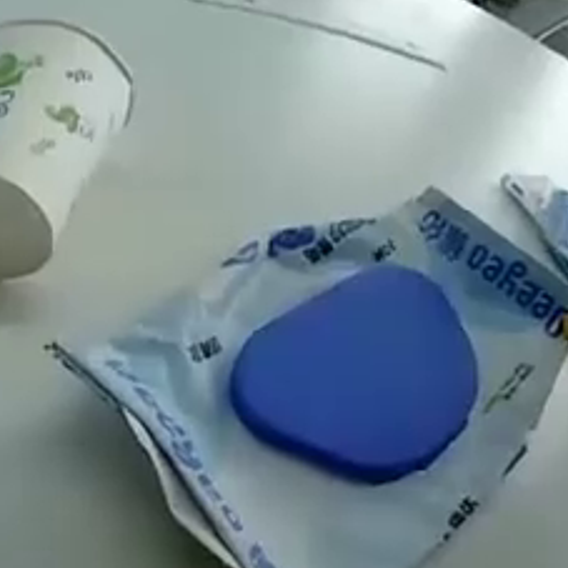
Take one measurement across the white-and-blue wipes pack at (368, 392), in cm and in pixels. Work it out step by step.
Physical size ~ 13.1 cm
Edges: (258, 240), (464, 524)
Size in pixels = sqrt((464 - 258)**2 + (524 - 240)**2) = 351 px
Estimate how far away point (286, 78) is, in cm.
31.8
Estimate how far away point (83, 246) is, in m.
0.183
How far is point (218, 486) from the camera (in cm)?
14.0
